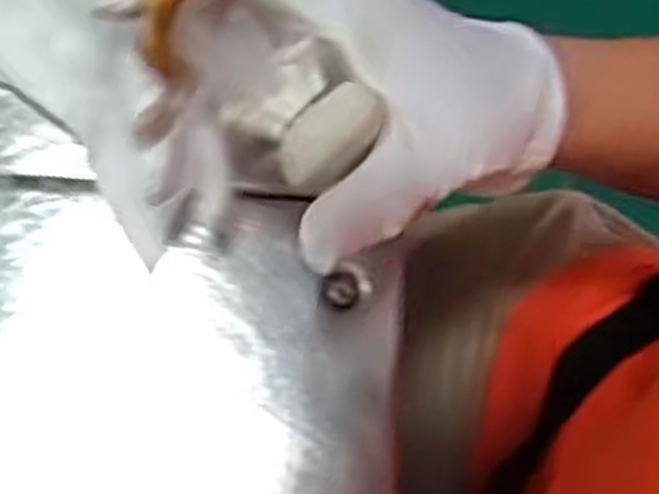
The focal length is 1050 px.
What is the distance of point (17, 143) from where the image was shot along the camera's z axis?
374 mm

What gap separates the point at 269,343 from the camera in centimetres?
38.1

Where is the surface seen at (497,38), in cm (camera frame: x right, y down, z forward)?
(5.2, -6.6, 33.1)

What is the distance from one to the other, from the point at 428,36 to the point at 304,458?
16.1 cm

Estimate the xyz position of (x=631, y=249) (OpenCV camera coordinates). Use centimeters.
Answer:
(16.3, 0.1, 57.6)

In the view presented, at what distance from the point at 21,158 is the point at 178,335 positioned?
8.6 cm

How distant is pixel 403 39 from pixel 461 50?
0.023 meters

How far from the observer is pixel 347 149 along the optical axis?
0.274m

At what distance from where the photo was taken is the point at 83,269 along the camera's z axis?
37.9 cm

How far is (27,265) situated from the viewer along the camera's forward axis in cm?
36.9

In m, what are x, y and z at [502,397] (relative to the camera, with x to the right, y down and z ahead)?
(0.084, 0.073, 0.516)

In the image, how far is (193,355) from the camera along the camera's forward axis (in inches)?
15.15

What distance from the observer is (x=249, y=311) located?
1.252ft

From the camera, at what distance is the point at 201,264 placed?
0.383 metres

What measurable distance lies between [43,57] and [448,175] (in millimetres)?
163

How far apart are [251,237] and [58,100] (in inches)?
3.36

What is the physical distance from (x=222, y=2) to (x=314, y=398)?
15.5cm

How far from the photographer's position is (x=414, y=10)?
313 millimetres
